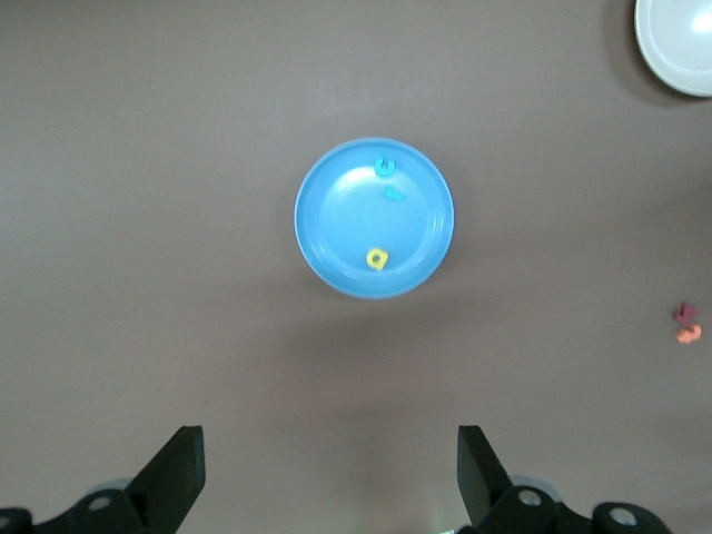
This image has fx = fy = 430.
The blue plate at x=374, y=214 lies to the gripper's right.
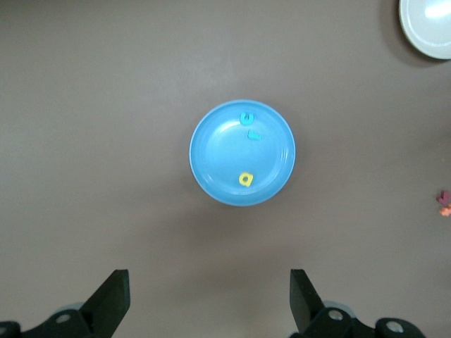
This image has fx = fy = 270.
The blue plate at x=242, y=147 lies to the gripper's right.
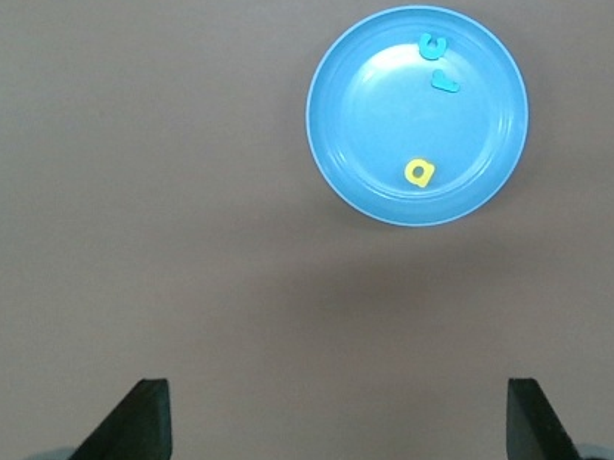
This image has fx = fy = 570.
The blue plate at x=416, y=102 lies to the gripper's right.
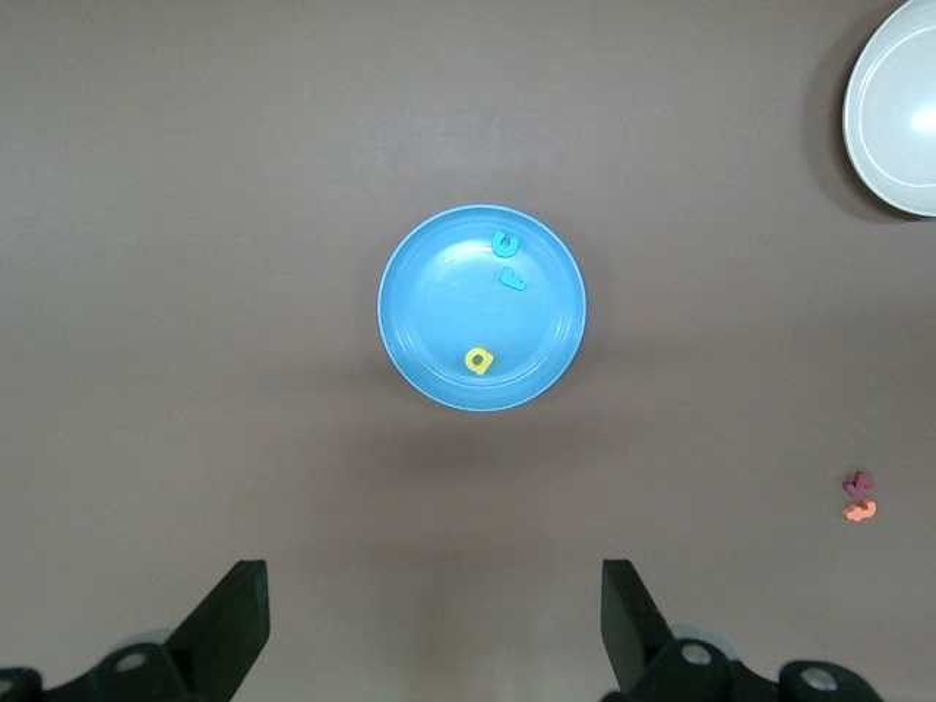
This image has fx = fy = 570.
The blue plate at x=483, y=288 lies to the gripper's right.
